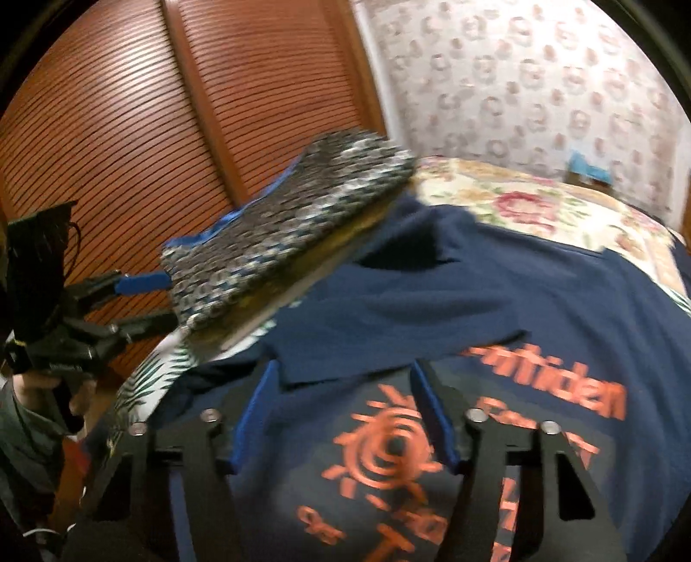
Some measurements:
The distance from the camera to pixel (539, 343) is 0.158 meters.
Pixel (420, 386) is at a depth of 0.097 meters.
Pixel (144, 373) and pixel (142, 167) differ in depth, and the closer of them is pixel (144, 373).
